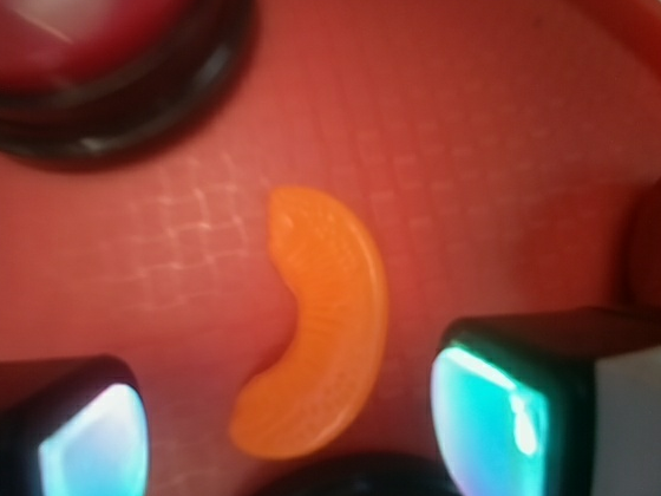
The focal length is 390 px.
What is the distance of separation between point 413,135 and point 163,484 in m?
0.11

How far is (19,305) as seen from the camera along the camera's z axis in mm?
87

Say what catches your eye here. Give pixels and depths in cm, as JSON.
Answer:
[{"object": "orange button", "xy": [348, 489], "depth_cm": 8.4}]

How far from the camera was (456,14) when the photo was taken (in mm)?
112

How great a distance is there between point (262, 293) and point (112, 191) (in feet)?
0.15

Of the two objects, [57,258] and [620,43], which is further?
[620,43]

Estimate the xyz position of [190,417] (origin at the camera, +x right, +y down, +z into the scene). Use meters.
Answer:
(-0.033, 0.040, 0.089)

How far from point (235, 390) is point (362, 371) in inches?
1.26

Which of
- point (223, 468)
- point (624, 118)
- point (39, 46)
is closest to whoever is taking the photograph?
point (39, 46)

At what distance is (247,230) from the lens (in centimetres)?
9.6

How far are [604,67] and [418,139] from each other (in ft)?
0.22

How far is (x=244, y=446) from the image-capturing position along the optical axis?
3.21 inches

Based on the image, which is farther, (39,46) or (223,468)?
(223,468)

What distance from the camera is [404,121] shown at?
10.5cm

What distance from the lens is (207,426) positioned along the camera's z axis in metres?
0.09

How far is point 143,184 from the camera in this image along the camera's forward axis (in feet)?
0.31

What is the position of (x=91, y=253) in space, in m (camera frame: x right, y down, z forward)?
(-0.059, 0.001, 0.091)

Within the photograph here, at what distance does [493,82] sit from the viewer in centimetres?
11.0
